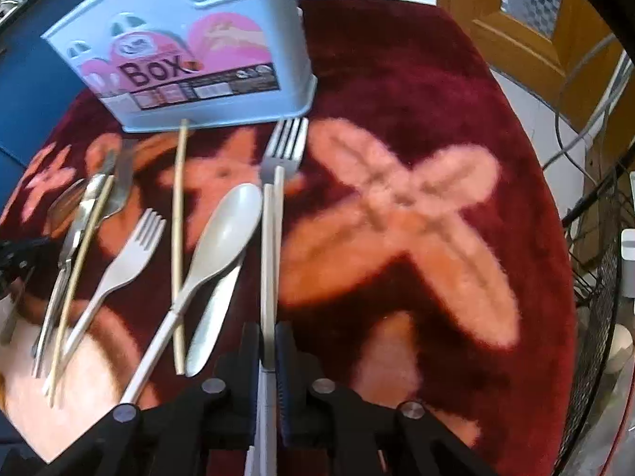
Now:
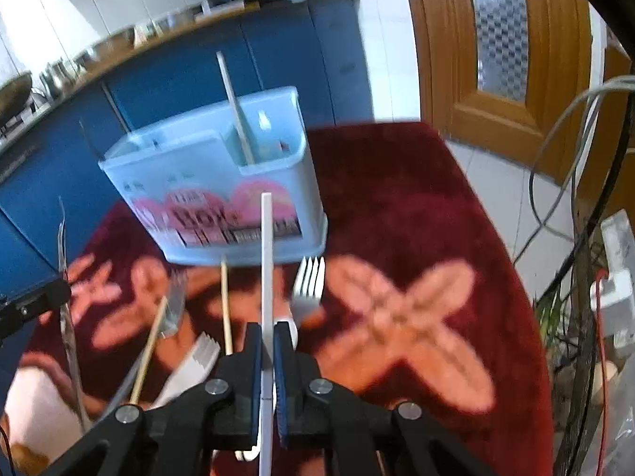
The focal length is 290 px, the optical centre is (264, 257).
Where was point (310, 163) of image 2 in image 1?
[292, 2]
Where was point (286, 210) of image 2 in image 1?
[258, 56]
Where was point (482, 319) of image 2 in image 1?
[509, 225]
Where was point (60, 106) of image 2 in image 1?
[27, 6]
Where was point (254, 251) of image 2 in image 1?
[222, 113]
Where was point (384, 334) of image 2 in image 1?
[382, 217]
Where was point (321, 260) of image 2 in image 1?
[304, 120]
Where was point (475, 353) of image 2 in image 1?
[499, 266]
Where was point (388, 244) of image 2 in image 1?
[391, 111]
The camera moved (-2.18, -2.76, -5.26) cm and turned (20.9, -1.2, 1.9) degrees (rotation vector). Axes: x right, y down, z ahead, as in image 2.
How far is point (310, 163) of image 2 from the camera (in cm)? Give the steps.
In image 1: (292, 2)
Lens distortion: too large to triangulate
Estimated depth: about 23.1 cm
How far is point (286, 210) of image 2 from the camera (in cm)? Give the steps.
In image 1: (258, 56)
Lens distortion: too large to triangulate
Estimated depth: about 23.6 cm
